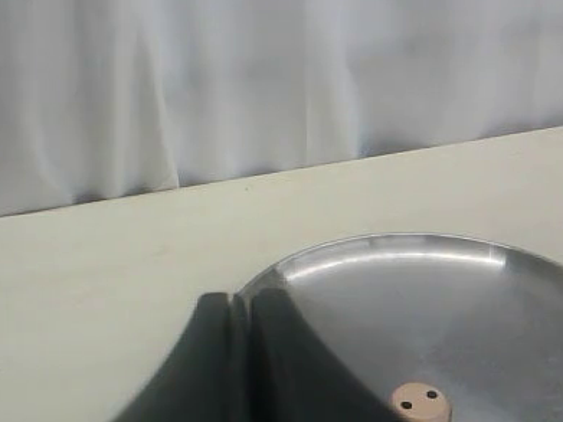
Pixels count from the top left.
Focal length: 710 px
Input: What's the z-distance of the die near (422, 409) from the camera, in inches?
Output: 14.4in.
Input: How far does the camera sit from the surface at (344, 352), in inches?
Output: Roughly 17.6in.
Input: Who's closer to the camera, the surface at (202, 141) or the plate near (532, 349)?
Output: That's the plate near (532, 349).
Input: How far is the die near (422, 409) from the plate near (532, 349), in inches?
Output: It comes to 4.3in.
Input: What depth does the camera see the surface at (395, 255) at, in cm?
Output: It's roughly 53.7cm from the lens.
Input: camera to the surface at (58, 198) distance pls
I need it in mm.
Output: I'd say 674mm.
